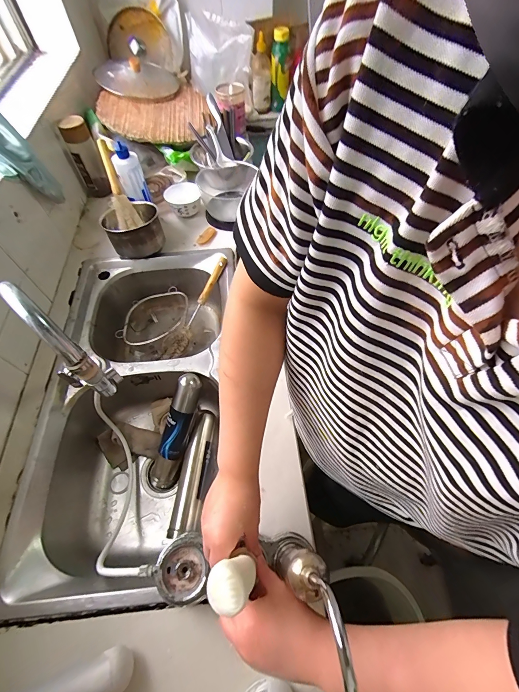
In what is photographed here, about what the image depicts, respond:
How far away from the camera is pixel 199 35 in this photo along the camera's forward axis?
1.04 metres

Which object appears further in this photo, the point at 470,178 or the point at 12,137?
the point at 12,137

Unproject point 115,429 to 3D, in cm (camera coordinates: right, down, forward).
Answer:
(-32.9, 19.1, 69.5)

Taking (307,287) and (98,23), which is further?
(98,23)

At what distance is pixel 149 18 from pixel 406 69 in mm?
1501

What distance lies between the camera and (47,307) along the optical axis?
0.75 m

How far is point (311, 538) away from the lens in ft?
1.60

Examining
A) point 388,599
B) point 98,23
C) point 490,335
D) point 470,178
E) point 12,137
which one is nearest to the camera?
point 470,178

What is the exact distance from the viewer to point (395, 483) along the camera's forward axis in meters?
0.33

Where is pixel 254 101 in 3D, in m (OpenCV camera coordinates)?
(-0.020, -0.951, 1.183)

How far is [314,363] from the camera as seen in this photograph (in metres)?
0.32

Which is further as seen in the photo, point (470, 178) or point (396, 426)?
point (396, 426)

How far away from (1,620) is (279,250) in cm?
63.8

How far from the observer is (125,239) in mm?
747

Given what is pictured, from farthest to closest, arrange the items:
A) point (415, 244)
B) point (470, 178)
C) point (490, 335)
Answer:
point (415, 244), point (490, 335), point (470, 178)

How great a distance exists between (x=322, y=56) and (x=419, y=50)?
0.05m

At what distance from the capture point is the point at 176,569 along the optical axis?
16.55 inches

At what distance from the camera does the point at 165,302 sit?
93.7 centimetres

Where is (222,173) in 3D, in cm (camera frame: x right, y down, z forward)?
(-11.2, -51.9, 91.7)

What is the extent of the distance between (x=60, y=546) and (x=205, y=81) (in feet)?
4.83

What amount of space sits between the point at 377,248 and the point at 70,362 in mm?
376

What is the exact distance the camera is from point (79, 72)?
996mm

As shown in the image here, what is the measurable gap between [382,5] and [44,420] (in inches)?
28.14
